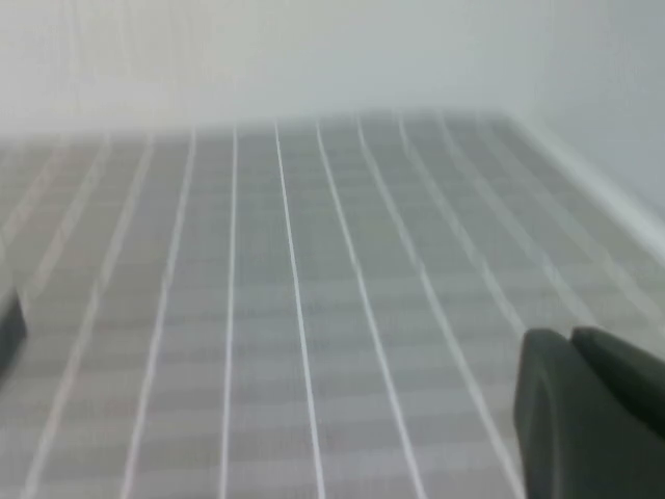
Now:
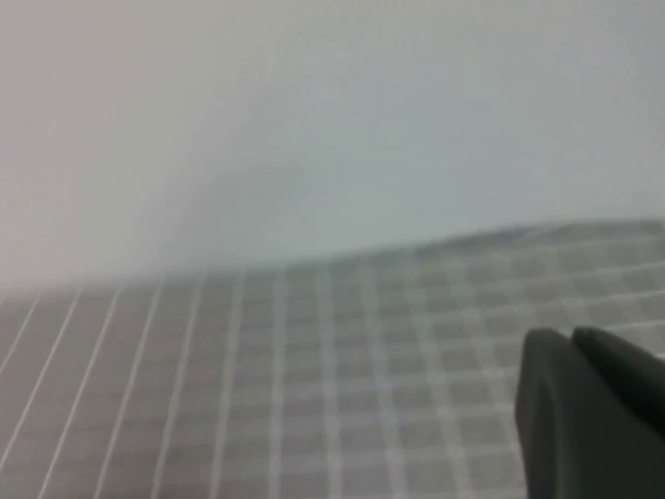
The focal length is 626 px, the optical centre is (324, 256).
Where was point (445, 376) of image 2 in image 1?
[294, 195]
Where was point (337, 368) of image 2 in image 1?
[193, 190]
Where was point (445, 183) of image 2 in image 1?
[310, 65]
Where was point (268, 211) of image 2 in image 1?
[140, 75]
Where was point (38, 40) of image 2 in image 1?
out of view
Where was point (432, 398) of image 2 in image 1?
[280, 206]
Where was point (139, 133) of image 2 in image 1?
out of view
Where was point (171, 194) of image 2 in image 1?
[43, 44]
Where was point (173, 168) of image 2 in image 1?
[47, 14]
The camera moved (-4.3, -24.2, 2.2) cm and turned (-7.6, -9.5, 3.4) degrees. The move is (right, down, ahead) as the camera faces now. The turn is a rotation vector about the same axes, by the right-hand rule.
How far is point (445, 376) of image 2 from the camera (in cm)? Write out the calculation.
In image 1: (294, 195)
Lens distortion: small
Without the rotation = (294, 195) rotated by (7.6, 9.5, -3.4) degrees = (393, 108)
Parallax in y = 108 - 376 = -268 px
Pixels from centre = 108 - 256 = -148 px
Depth = (focal length * move down - pixels from centre * move ahead) / parallax = (626 * (-24.2) - (-148) * 2.2) / (-268) = (-15149.2 - (-325.6)) / (-268) = -14823.6 / (-268) = 55.3 cm
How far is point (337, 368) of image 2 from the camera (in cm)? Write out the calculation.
In image 1: (193, 190)
Lens distortion: small
Without the rotation = (193, 190) rotated by (7.6, 9.5, -3.4) degrees = (291, 111)
Parallax in y = 111 - 368 = -257 px
Pixels from centre = 111 - 256 = -145 px
Depth = (focal length * move down - pixels from centre * move ahead) / parallax = (626 * (-24.2) - (-145) * 2.2) / (-257) = (-15149.2 - (-319)) / (-257) = -14830.2 / (-257) = 57.7 cm
